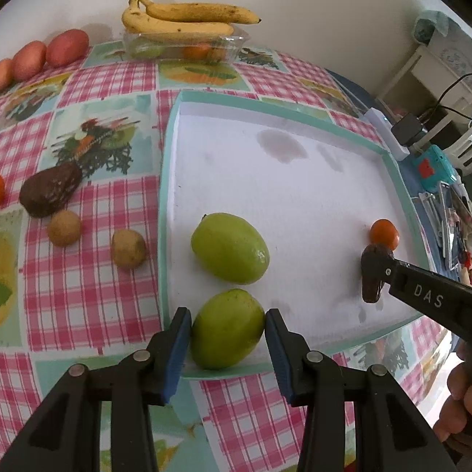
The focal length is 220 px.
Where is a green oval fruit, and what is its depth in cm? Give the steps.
Position in the image: (228, 246)
Edges: (197, 226), (265, 270)
Size in pixels = √((265 − 197)² + (270 − 226)²) = 81 px
Actual size ≈ 4.9 cm
Depth = focal length × actual size ÷ size in pixels = 220 × 4.9 ÷ 81 = 13.3 cm
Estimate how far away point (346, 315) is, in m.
0.169
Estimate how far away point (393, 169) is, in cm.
22.9
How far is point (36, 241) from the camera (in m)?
0.127
